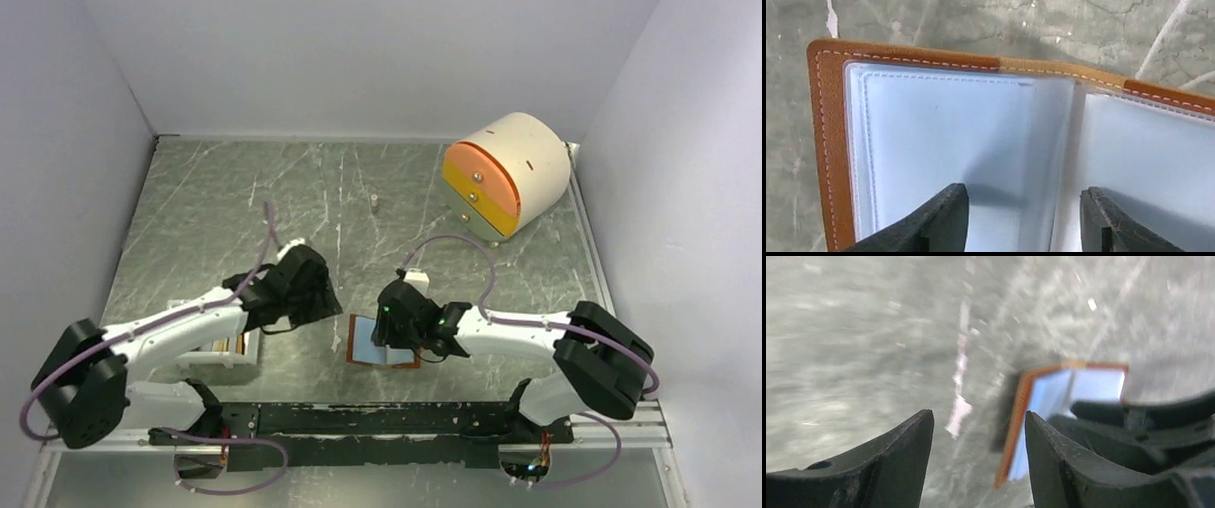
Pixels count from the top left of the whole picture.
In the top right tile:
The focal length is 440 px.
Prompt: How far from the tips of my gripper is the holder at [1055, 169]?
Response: 1.1 cm

